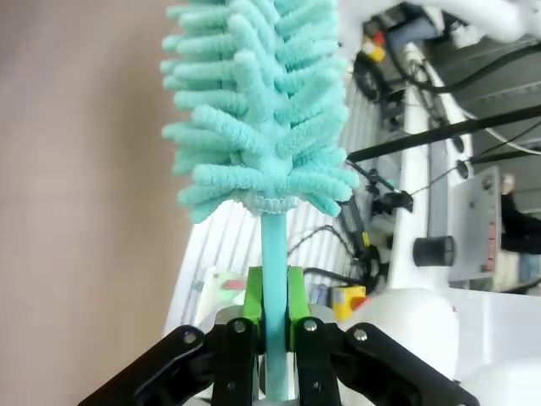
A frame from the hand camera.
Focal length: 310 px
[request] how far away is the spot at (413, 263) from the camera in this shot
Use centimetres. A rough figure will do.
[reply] 75 centimetres.
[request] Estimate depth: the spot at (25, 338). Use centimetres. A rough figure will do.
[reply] 23 centimetres.
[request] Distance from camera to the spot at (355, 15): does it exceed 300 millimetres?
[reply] Yes.
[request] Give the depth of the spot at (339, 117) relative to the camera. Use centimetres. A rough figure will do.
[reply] 10 centimetres.
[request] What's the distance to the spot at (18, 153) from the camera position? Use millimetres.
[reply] 250 millimetres.
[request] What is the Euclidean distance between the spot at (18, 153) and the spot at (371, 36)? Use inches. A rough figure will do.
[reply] 37 inches.
